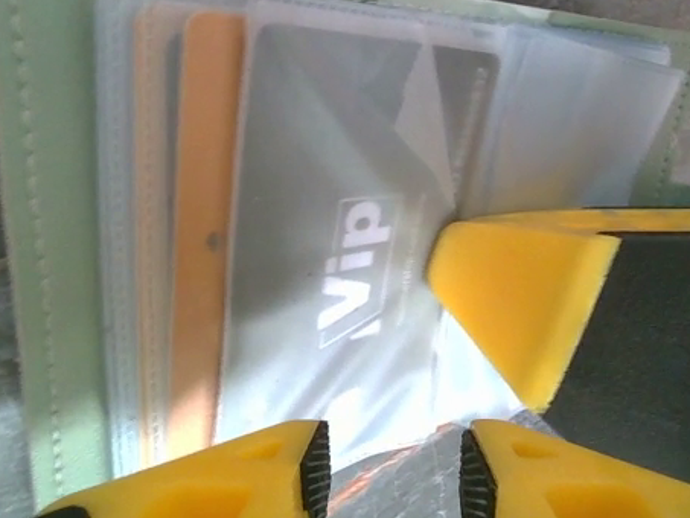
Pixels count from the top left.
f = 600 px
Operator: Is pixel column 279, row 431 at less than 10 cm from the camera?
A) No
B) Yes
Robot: B
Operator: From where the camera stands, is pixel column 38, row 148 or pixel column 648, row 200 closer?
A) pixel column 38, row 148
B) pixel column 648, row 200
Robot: A
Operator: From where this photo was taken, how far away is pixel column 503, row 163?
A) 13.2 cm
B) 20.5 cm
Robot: A
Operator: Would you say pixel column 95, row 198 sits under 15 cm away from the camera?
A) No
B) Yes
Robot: B
